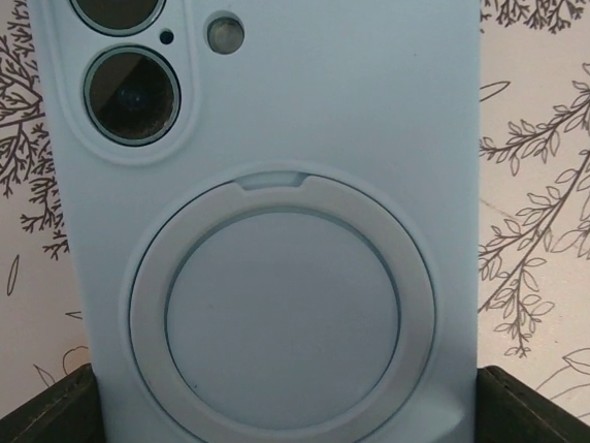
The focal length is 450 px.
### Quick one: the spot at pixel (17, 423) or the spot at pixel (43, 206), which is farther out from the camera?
spot at pixel (43, 206)

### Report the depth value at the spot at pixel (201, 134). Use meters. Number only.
0.078

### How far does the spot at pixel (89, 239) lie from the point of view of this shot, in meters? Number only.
0.081

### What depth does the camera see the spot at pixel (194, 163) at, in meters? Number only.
0.079

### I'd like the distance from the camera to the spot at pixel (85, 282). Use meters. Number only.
0.082

